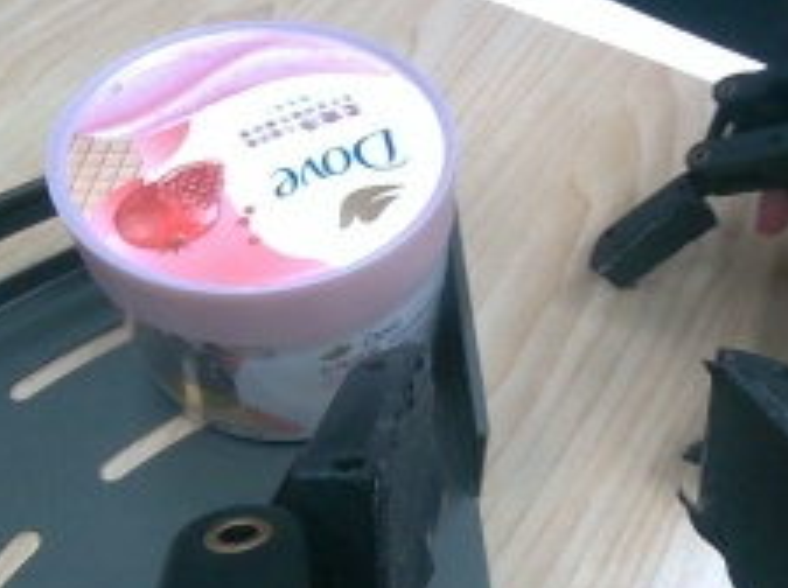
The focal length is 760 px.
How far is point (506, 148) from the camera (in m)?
0.298
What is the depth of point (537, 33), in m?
0.338
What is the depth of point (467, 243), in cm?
27.0
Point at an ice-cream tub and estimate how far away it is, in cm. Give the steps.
Location: (250, 155)
Edge pixels: (121, 303), (444, 106)
Apparent size = sqrt((444 - 121)^2 + (303 - 106)^2) = 378 px
Actual size: about 9.2 cm
Depth = focal length * actual size / apparent size = 760 * 9.2 / 378 = 18.5 cm
